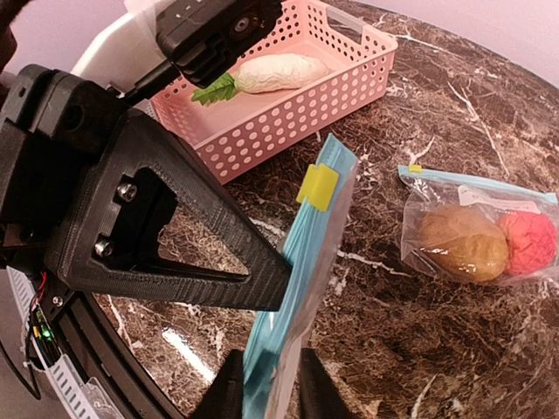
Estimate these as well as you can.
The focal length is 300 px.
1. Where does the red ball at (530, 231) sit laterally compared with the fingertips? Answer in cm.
About 22.2 cm right.
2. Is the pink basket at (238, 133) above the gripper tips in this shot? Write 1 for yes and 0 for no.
1.
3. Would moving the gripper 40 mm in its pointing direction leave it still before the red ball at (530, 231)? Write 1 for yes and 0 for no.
1
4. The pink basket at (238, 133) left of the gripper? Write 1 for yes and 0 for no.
1
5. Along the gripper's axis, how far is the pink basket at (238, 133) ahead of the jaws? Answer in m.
Roughly 0.227 m ahead of the tips.
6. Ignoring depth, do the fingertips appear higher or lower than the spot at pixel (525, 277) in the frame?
The fingertips are lower in the frame.
